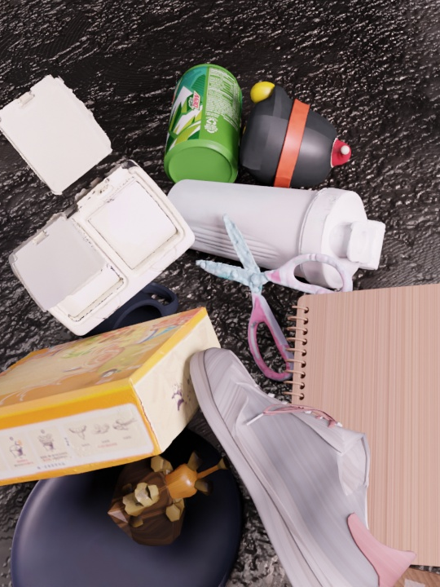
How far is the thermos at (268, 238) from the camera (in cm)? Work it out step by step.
Opposite edges: (180, 213), (385, 226)
Real size across the line of sight ~ 20.5 cm
Size in pixels = sqrt((385 - 180)**2 + (226 - 213)**2) = 205 px
Focal length ~ 750 px
Depth = focal length * real size / size in pixels = 750 * 20.5 / 205 = 75.0 cm
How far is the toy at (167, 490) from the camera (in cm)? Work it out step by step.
Opposite edges: (195, 452), (132, 539)
Real size across the line of sight ~ 8.4 cm
Size in pixels = sqrt((195 - 132)**2 + (539 - 452)**2) = 107 px
Depth = focal length * real size / size in pixels = 750 * 8.4 / 107 = 58.9 cm
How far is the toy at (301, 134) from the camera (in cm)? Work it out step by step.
Opposite edges: (239, 152), (350, 152)
Real size across the line of sight ~ 12.1 cm
Size in pixels = 350 - 239 = 111 px
Depth = focal length * real size / size in pixels = 750 * 12.1 / 111 = 81.8 cm
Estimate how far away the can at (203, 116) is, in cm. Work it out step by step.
Opposite edges: (208, 64), (200, 180)
Real size across the line of sight ~ 13.5 cm
Size in pixels = sqrt((208 - 200)**2 + (180 - 64)**2) = 116 px
Depth = focal length * real size / size in pixels = 750 * 13.5 / 116 = 87.3 cm
